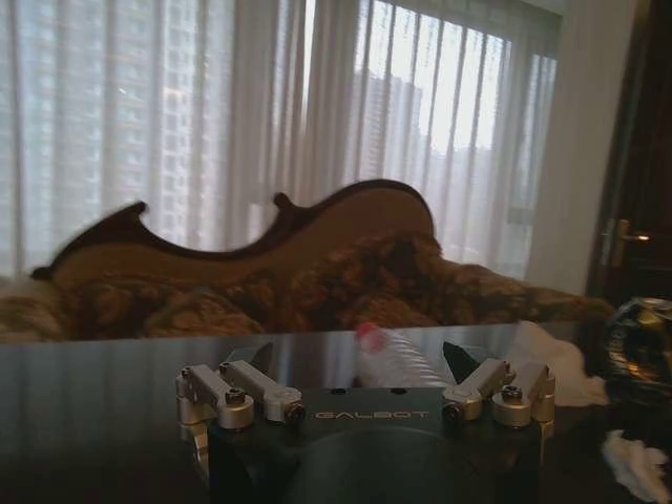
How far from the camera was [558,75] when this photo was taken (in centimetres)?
232.2

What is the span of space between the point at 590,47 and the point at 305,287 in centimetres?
197.4

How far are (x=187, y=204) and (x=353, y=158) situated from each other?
99.9 cm

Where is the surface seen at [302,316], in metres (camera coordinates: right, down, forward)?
(-0.127, 0.219, 1.532)

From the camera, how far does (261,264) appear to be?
1687 millimetres

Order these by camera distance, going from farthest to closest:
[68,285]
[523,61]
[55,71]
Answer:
[523,61] > [55,71] > [68,285]

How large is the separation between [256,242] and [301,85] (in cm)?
105.7

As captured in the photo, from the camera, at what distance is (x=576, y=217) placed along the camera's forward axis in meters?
2.198

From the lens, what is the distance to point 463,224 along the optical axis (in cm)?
285.8

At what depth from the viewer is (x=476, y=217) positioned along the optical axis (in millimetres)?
2887

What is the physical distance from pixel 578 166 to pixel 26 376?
248.9 centimetres

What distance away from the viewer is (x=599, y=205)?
208.0 centimetres

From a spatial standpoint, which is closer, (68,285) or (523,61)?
(68,285)

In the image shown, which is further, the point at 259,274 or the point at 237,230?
the point at 237,230

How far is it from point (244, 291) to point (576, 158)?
74.32 inches

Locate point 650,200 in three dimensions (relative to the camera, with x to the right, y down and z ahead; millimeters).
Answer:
(1533, -281, 2002)

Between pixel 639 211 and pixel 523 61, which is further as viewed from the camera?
pixel 523 61

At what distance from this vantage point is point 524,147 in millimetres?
2952

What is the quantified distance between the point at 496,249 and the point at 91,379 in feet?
9.794

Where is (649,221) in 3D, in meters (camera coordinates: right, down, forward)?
(1.541, -0.179, 2.020)

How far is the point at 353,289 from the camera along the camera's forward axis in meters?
1.621

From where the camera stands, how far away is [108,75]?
6.338 feet

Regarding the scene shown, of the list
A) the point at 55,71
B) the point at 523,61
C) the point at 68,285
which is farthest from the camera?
the point at 523,61
